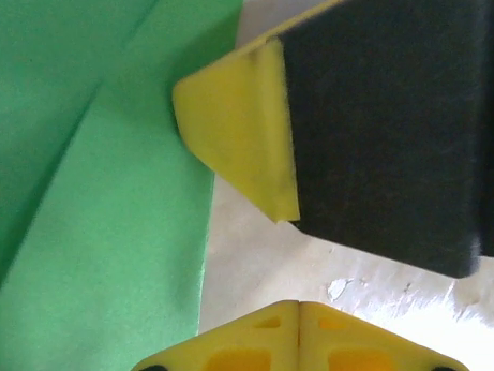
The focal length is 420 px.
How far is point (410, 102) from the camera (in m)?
0.07
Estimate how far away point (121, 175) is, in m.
0.09
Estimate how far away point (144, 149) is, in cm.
9.5
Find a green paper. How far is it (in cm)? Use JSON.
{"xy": [102, 288], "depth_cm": 9.1}
